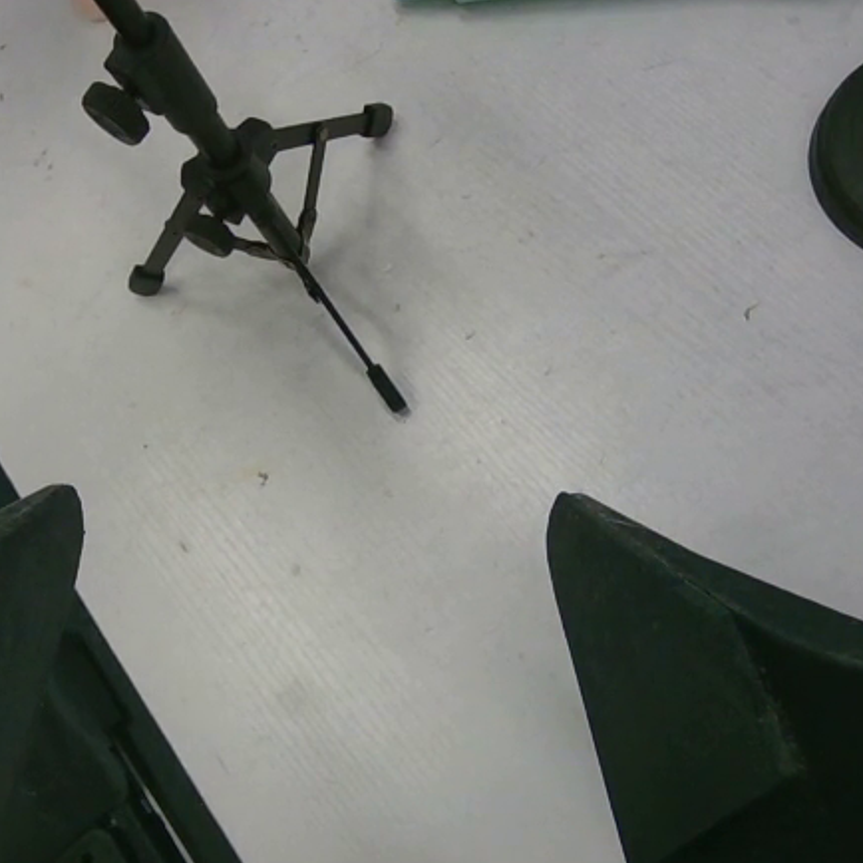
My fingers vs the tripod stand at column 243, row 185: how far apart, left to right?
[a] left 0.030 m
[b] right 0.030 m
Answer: [a] left 0.030 m
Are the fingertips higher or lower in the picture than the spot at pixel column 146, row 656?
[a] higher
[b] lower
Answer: [a] higher
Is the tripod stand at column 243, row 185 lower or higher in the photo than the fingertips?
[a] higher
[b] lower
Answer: [a] higher
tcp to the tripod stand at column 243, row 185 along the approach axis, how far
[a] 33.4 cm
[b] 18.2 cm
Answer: [b] 18.2 cm
